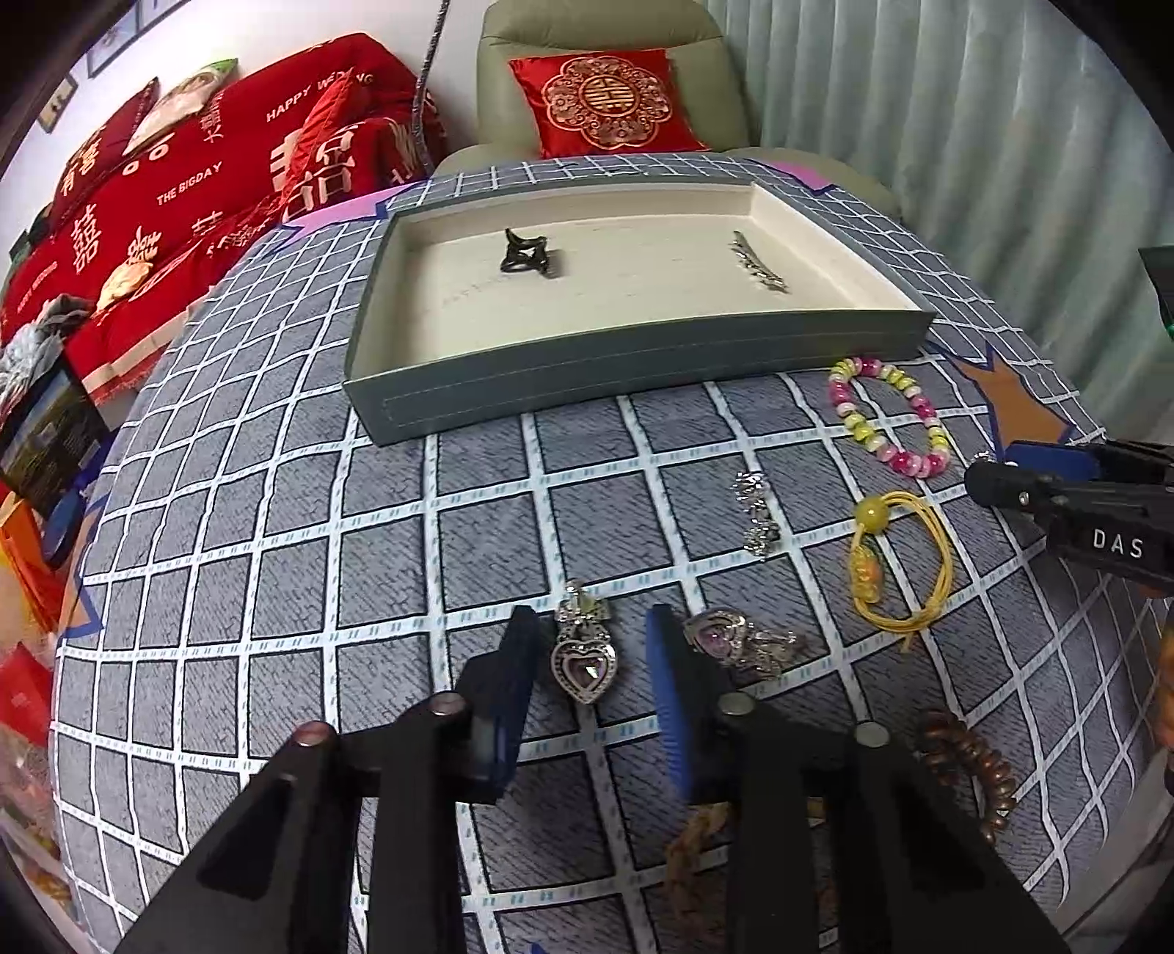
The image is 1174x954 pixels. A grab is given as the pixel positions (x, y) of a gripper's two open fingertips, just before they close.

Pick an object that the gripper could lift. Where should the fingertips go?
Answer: [[787, 561], [974, 565]]

